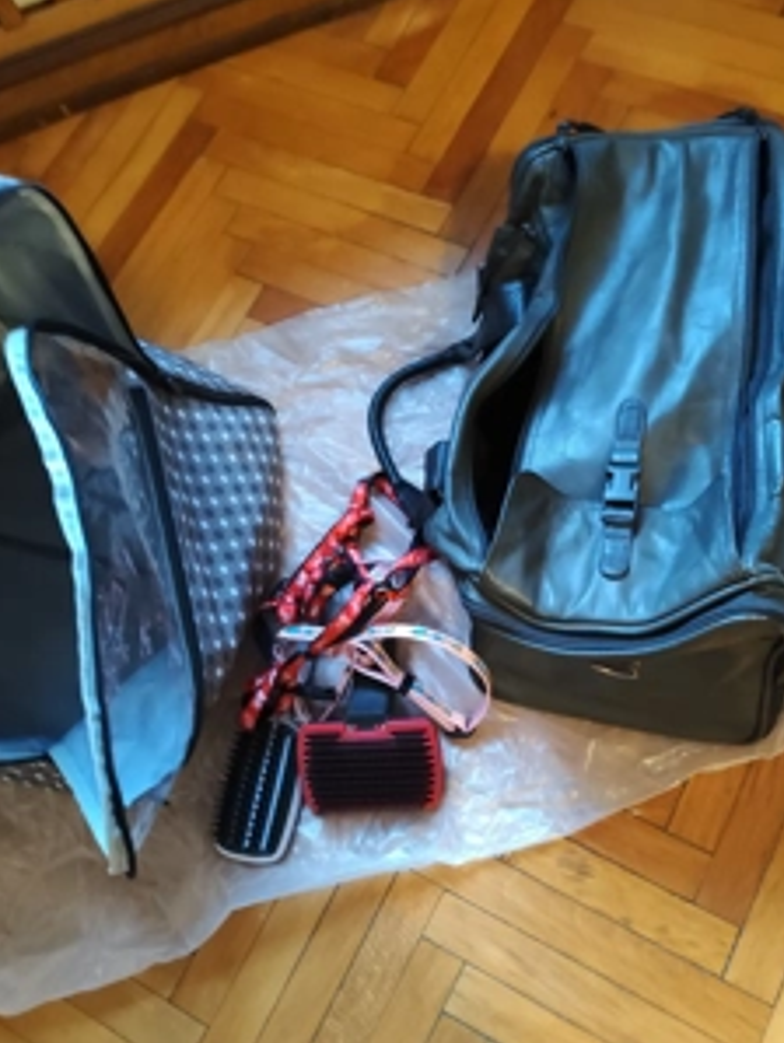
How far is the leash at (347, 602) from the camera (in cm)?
95.6
